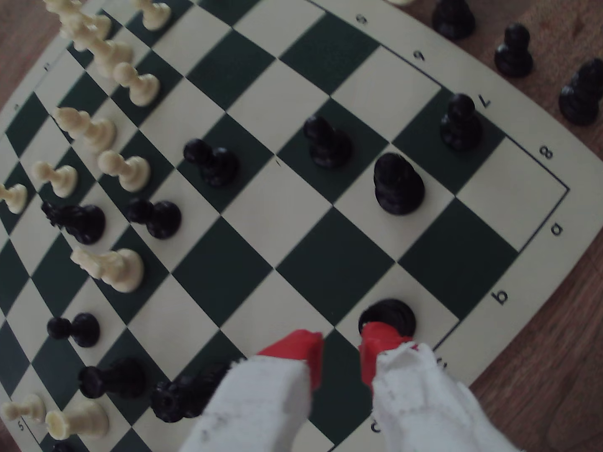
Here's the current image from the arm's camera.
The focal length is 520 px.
The z-distance from the camera to point (39,188) is twenty-seven centimetres.
The segment joining point (39,188) and point (553,333) has a length of twenty-eight centimetres.
The distance between the lens and point (553,333) is nineteen centimetres.
Looking through the camera, point (514,280) is about nineteen centimetres away.
Measured from the camera, point (15,168) is twenty-eight centimetres away.
